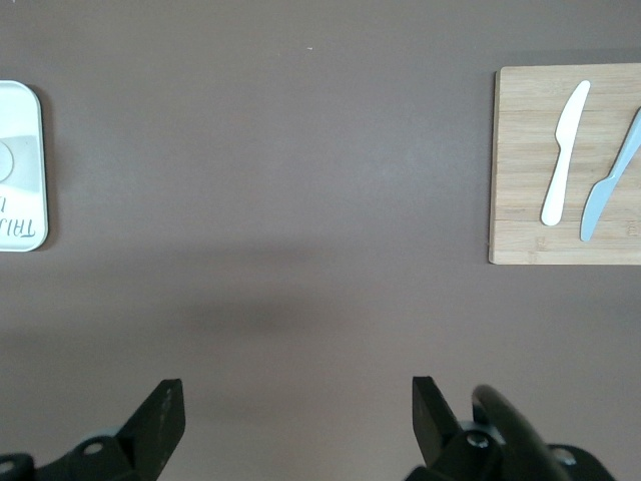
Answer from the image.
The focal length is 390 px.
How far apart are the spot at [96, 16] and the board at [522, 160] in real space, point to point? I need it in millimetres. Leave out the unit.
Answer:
561
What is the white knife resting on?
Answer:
The wooden board
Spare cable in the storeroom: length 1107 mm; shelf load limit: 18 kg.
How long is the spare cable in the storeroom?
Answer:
1107 mm
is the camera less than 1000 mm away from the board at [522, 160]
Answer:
Yes.
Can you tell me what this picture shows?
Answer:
A plain grey-brown surface with two knives, one white and one light blue, on a wooden board at the right, part of a pale rounded-corner object with lettering at the left, and black gripper fingers at the bottom.
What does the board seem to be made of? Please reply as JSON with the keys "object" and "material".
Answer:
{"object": "board", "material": "wood or bamboo"}
